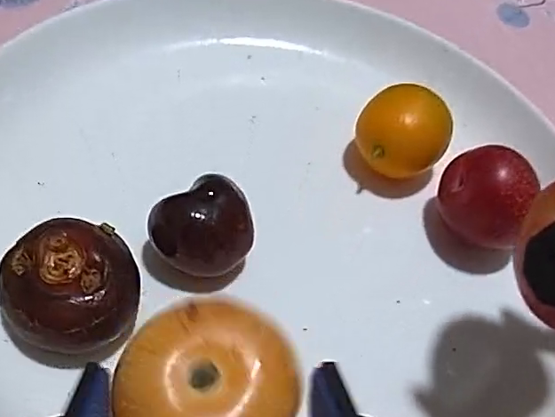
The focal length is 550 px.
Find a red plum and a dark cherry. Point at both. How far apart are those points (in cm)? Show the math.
Red plum: at (486, 196), depth: about 16.7 cm
Dark cherry: at (202, 225), depth: about 16.1 cm
Difference across the image: about 9.6 cm
Depth difference = 16.7 - 16.1 = 0.6 cm
Distance = sqrt(difference across the image^2 + depth difference^2) = sqrt(9.6^2 + 0.6^2) = 9.6 cm
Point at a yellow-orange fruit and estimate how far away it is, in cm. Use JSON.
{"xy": [206, 407], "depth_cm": 10.8}
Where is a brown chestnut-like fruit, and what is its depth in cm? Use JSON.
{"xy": [68, 283], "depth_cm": 14.5}
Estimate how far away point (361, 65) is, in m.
0.245
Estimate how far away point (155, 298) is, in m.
0.171
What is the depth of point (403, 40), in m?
0.240
